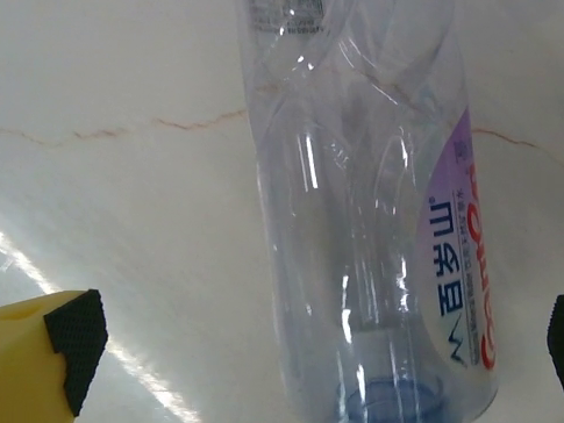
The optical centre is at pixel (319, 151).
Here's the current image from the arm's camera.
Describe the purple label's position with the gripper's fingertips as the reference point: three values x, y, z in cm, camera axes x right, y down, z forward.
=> 2.7, -0.9, 0.3
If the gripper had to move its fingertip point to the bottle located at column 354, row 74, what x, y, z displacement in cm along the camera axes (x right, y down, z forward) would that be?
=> 1.0, -5.8, 5.2
